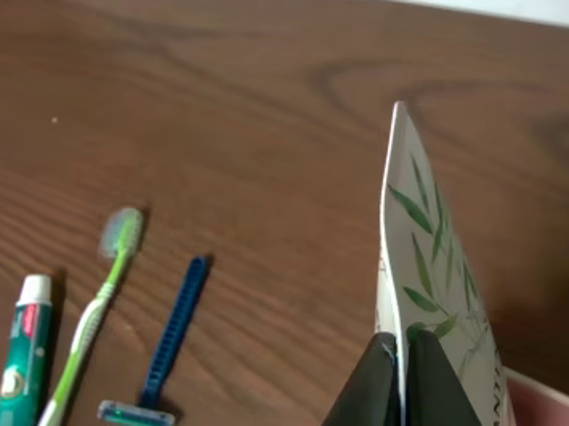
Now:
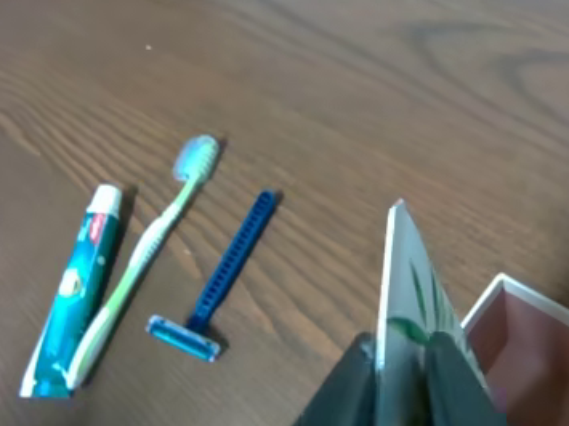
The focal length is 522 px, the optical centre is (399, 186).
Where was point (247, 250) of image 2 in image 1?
[187, 317]
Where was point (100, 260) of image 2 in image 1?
[39, 352]
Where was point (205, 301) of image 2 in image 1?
[153, 375]
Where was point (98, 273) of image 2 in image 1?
[39, 365]
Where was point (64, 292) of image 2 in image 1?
[7, 392]
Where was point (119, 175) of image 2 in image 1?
[44, 259]
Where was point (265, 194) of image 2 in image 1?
[196, 260]
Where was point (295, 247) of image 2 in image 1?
[233, 306]
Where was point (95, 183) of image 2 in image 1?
[21, 272]
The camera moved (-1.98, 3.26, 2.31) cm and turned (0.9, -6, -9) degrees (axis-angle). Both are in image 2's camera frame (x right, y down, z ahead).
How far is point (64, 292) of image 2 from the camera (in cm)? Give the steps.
Match in image 1: (7, 392)
Lens distortion: too large to triangulate
Estimated depth ≈ 34.0 cm
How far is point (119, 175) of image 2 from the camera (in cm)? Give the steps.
Match in image 1: (44, 259)
Lens distortion: small
Without the rotation = (44, 259) rotated by (-0.9, 6, 9) degrees = (111, 214)
Disparity in y = 214 - 175 = 39 px
Pixels from centre = 214 - 186 = 28 px
Depth = (focal length · move down - pixels from centre · move ahead) / disparity = (522 · 3.26 - 28 · 2.31) / 39 = (1701.72 - 64.68) / 39 = 1637.04 / 39 = 42.0 cm
